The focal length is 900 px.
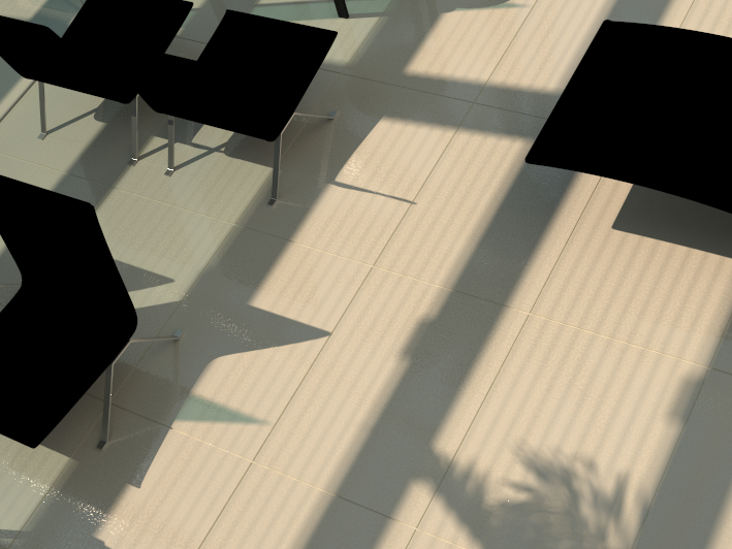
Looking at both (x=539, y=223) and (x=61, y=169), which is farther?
(x=61, y=169)

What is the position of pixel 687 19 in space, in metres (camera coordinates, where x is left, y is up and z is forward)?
(-1.70, 1.32, 4.99)

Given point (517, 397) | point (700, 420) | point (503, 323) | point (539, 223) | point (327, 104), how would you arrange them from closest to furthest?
point (700, 420), point (517, 397), point (503, 323), point (539, 223), point (327, 104)

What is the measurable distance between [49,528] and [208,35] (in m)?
3.16

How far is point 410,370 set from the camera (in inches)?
158

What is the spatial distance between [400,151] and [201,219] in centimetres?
108

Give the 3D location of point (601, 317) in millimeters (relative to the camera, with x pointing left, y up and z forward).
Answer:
(-1038, -182, 3960)

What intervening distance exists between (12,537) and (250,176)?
218 centimetres

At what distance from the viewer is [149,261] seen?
4785 mm

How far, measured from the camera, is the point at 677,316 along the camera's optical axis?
12.7 feet

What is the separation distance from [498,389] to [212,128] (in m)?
2.39

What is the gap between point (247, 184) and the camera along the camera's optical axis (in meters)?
4.97

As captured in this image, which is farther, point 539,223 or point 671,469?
point 539,223

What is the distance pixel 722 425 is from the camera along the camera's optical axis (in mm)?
3503

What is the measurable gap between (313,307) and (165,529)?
125 cm

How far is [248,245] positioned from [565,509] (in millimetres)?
2149

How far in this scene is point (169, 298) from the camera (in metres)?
4.60

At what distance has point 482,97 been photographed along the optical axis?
4.98 metres

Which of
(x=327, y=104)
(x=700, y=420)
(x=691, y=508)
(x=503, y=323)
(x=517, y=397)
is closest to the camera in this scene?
(x=691, y=508)

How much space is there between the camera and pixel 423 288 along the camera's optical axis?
4.28 m

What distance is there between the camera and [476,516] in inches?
138

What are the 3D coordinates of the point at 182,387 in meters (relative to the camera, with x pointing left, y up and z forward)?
(0.86, -0.53, 4.24)

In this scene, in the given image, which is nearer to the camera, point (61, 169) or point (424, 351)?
point (424, 351)
